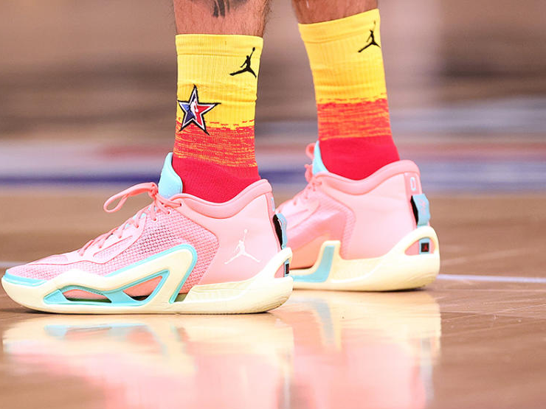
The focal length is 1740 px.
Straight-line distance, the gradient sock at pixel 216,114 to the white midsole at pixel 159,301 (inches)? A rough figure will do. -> 9
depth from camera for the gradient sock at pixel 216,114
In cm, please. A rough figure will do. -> 193
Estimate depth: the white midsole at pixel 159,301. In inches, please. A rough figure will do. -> 75
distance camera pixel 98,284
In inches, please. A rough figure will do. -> 75
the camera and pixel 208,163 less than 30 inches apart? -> No
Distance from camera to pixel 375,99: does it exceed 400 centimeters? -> No
